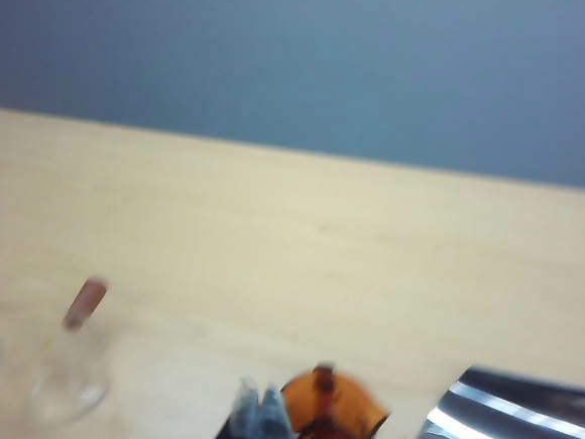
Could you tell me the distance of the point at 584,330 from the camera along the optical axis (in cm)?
39.2

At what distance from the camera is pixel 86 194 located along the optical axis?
1.943 ft

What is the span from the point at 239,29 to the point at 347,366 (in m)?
0.47

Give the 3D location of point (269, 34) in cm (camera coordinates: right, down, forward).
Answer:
(-3.0, -24.8, 61.8)

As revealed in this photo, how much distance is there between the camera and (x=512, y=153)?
60.4cm

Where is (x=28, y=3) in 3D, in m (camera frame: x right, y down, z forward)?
(-0.401, -0.328, 0.708)

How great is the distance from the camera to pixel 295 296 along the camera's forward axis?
43.1 cm

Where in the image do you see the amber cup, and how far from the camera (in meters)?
[331,418], 0.296 meters

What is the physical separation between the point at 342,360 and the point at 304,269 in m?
0.12

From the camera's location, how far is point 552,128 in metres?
0.57

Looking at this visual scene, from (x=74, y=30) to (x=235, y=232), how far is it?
1.463 feet

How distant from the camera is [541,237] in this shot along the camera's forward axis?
0.51 meters

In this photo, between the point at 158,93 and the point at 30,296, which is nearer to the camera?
the point at 30,296

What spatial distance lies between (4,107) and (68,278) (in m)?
0.55

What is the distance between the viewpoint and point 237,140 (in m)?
0.72

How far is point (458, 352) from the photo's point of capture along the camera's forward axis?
0.37 meters

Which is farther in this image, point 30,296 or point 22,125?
point 22,125
